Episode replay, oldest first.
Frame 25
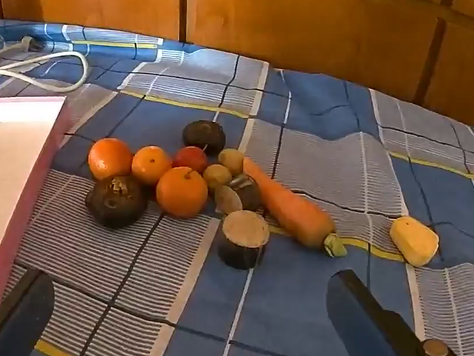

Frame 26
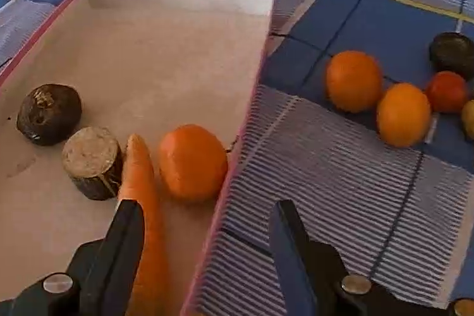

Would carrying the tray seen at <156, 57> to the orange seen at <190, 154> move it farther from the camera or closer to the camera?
closer
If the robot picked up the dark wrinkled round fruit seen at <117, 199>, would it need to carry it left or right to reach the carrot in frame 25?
right
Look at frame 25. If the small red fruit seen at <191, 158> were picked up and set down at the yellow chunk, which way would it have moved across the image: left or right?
right
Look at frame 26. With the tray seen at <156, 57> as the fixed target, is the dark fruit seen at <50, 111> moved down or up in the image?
up
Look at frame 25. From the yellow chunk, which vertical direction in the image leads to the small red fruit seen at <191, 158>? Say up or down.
up
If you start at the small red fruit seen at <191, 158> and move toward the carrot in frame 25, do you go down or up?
down
